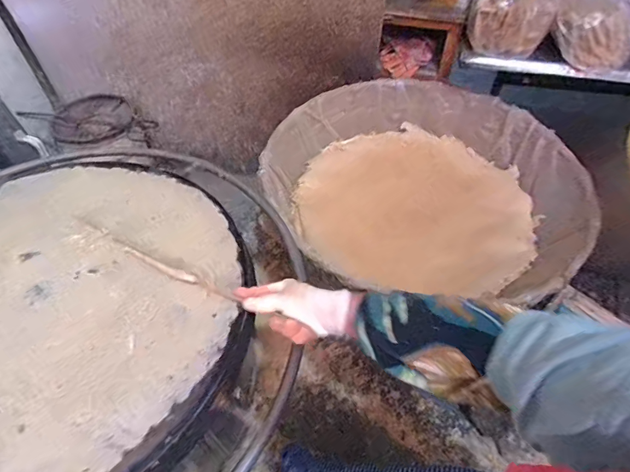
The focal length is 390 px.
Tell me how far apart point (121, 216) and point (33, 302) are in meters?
0.20

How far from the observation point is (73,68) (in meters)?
1.32

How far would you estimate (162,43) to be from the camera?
126.4 cm

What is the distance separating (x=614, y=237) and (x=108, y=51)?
5.638 feet

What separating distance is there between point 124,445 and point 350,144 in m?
0.97

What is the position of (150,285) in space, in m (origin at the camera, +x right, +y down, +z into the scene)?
(-0.262, 0.079, 0.613)

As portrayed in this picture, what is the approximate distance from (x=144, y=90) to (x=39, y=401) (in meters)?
1.17

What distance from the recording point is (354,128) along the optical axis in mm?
1278

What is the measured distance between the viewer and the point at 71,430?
48.0cm

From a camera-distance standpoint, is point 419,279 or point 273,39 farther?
point 273,39

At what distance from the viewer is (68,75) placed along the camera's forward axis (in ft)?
4.41

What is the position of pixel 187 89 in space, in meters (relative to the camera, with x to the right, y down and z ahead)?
(-0.450, -0.515, 1.359)

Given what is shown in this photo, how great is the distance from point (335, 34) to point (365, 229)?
59.4 centimetres

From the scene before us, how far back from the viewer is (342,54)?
47.75 inches

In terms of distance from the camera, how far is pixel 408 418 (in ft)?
3.35

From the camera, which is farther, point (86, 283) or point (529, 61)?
point (529, 61)

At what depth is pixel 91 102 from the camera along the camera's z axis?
129.2 centimetres

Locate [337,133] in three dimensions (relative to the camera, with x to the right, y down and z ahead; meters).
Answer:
(0.069, -0.321, 1.221)

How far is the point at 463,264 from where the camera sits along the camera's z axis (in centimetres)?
101.9

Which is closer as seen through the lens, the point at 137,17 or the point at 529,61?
the point at 529,61

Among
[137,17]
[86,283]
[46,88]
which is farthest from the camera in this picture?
[46,88]

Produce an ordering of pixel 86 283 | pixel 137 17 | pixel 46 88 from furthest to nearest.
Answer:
pixel 46 88, pixel 137 17, pixel 86 283

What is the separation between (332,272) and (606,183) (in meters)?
1.12
